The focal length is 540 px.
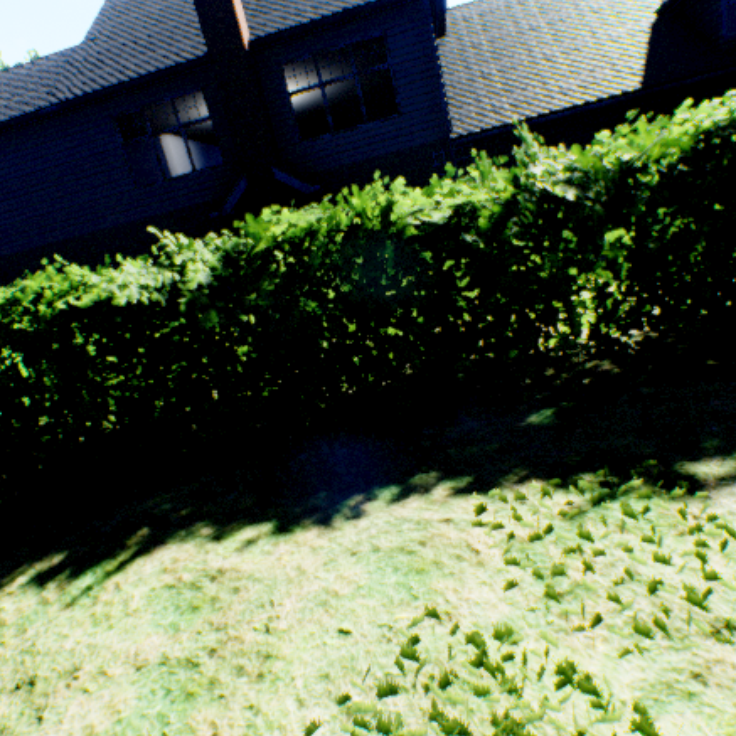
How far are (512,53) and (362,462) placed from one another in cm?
1460

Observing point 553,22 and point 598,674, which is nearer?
point 598,674

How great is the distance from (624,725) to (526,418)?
2.96 m

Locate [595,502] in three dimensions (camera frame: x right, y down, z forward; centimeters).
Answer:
(148, 88, 352)

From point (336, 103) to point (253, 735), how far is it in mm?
22741

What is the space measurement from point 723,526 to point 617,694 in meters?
1.29

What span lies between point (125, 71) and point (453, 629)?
16765 mm

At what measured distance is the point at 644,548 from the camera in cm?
315

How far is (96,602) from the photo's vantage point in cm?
398

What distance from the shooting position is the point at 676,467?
12.4 feet

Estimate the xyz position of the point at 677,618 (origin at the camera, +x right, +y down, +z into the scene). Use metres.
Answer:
(1.56, 1.26, 2.73)

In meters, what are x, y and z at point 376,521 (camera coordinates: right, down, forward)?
(0.06, 1.11, 3.93)

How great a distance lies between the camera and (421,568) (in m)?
3.30

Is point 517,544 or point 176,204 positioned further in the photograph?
point 176,204

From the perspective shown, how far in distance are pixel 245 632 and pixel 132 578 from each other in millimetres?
1436

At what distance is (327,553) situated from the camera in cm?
368

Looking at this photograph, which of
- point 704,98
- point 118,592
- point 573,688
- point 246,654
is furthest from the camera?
point 704,98

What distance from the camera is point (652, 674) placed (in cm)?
249

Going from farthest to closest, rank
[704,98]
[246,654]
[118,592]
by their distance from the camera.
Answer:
1. [704,98]
2. [118,592]
3. [246,654]

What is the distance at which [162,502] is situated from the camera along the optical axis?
5110mm

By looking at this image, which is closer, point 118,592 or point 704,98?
point 118,592

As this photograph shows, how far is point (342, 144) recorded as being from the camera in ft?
46.8

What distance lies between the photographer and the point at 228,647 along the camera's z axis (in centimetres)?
303
